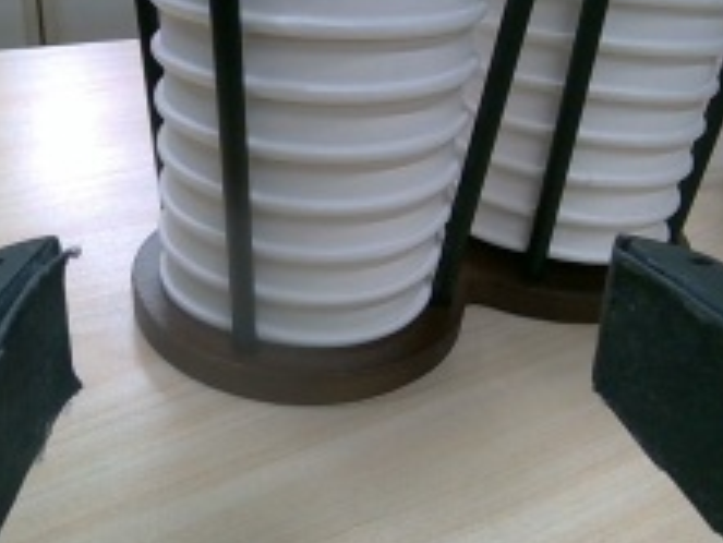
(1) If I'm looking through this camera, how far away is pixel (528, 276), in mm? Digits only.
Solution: 242
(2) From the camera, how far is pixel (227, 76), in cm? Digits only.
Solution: 15.3
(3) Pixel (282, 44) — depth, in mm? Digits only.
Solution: 153
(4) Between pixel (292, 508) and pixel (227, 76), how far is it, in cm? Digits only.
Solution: 9.9
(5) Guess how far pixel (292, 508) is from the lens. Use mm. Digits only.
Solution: 166
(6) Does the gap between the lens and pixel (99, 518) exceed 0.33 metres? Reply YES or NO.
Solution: NO.
